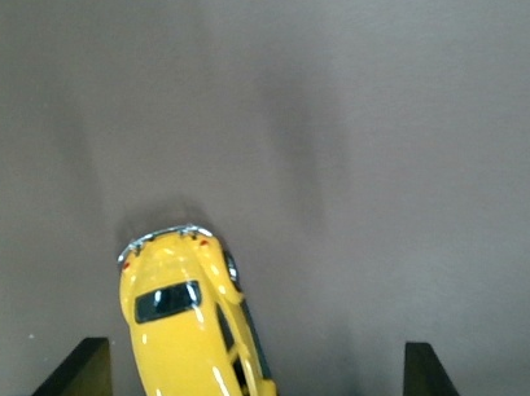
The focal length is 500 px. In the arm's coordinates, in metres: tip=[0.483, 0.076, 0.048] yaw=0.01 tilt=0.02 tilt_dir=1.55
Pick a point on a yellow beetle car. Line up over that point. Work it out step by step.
Yellow beetle car: at (198, 355)
Spot straight below the gripper: (268, 295)
Gap right in the picture ≈ -0.025 m
Gap up in the picture ≈ -0.012 m
Picture right, in the arm's axes = (cos(yaw), sin(yaw)) = (cos(0.01), sin(0.01)) = (1.000, 0.010)
Picture up, in the arm's axes = (-sin(yaw), cos(yaw)) = (-0.010, 1.000)
Move = gap right · picture right + gap up · picture up = -0.025 · (1.000, 0.010) + (-0.012) · (-0.010, 1.000) = (-0.025, -0.012) m
Goal = tip + move = (0.483, 0.076) + (-0.025, -0.012) = (0.458, 0.064) m
Distance to move = √((-0.025)² + (-0.012)²) = 0.028 m
Lined up before moving (within 0.02 m)? 0.028 ≥ 0.02, so no
